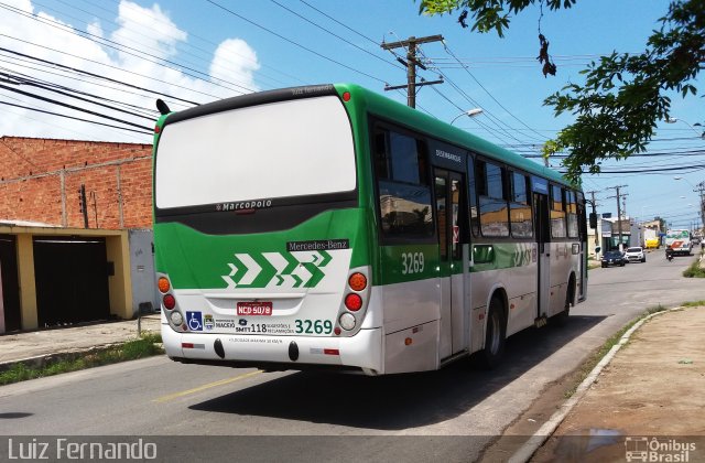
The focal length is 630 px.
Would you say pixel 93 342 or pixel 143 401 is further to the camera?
pixel 93 342

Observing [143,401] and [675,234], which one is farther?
[675,234]

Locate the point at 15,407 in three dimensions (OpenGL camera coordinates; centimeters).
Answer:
(-411, -214, -764)

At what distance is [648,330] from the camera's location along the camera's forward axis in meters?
11.7

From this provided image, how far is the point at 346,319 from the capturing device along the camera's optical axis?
585 cm

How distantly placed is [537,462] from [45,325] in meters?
15.2

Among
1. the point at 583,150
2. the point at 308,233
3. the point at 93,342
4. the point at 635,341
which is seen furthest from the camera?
the point at 93,342

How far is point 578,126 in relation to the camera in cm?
488

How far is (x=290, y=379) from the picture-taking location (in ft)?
27.5

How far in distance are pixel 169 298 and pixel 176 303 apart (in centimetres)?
13

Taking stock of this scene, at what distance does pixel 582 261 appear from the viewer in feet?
49.1

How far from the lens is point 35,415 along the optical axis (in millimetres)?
7105

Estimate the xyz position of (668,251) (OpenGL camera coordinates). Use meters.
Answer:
(28.90, -1.87, -57.31)

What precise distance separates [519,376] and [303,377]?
296 cm

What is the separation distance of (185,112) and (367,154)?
90.4 inches

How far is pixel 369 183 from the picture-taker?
589 centimetres

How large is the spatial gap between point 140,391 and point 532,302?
6542mm

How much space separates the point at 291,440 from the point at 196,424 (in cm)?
117

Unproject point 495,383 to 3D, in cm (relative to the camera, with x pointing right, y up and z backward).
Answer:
(187, -198, -820)

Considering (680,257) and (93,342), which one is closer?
(93,342)

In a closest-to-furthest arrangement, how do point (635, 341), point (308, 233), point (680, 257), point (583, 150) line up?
1. point (583, 150)
2. point (308, 233)
3. point (635, 341)
4. point (680, 257)

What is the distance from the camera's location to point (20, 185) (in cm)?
2711

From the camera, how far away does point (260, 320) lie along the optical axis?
6258mm
